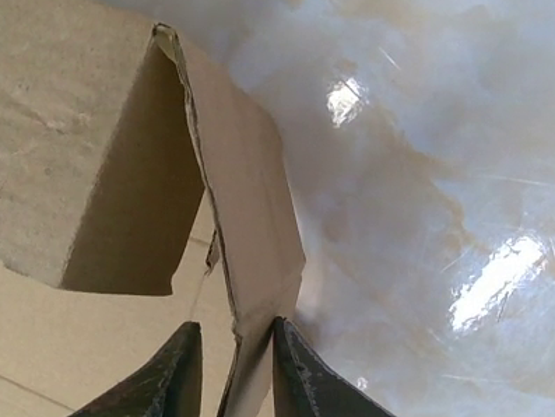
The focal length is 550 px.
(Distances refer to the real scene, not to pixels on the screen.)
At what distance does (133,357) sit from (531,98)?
16.4 centimetres

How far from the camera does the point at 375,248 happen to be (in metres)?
0.183

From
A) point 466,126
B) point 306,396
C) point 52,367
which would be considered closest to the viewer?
point 306,396

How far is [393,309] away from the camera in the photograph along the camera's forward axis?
18.5cm

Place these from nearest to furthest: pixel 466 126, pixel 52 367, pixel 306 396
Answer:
1. pixel 306 396
2. pixel 466 126
3. pixel 52 367

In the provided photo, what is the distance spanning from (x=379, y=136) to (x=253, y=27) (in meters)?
0.053

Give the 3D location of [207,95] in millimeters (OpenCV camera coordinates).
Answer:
(-13, -21, 103)

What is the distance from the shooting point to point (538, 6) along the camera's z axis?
162 mm

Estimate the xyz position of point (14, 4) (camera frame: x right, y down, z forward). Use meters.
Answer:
(-0.047, -0.036, 0.098)

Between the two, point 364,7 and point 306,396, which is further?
point 364,7

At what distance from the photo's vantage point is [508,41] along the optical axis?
0.165 metres

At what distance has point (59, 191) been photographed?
9.3 centimetres

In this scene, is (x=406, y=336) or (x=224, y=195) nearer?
(x=224, y=195)

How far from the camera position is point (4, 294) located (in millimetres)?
217

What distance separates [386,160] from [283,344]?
0.260ft

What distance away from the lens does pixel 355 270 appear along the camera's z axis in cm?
18.5

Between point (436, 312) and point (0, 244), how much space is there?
13.7 centimetres

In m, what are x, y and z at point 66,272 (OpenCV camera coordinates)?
(-0.036, 0.011, 0.092)

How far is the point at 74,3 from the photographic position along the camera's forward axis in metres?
0.096

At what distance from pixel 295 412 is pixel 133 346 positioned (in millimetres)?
131

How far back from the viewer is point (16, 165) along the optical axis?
3.73 inches

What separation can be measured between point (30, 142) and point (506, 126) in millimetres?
134

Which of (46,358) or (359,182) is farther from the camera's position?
(46,358)
